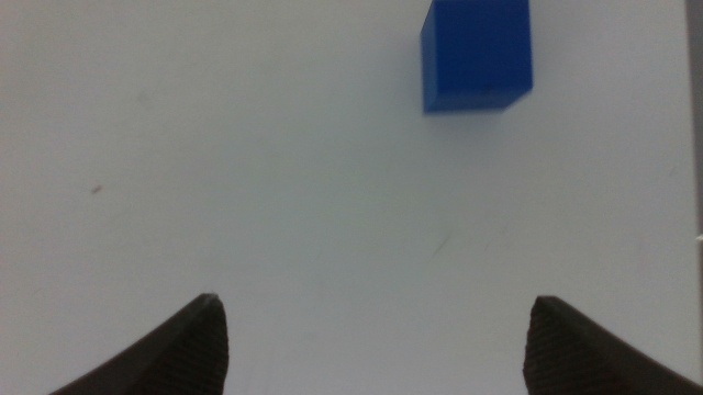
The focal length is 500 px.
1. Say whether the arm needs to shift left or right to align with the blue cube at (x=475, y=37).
right
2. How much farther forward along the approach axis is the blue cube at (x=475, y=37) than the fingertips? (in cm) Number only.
17.2
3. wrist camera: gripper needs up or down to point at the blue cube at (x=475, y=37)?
up
